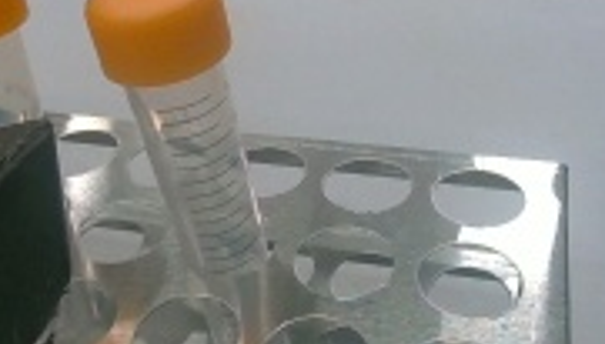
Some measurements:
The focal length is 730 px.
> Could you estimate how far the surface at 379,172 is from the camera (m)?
0.162 meters
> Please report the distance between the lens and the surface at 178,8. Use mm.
106 millimeters
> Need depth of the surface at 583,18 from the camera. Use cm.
35.7 centimeters
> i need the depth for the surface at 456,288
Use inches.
5.3 inches
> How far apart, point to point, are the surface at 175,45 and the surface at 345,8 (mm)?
284 millimeters
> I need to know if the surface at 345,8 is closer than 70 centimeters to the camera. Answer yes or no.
yes
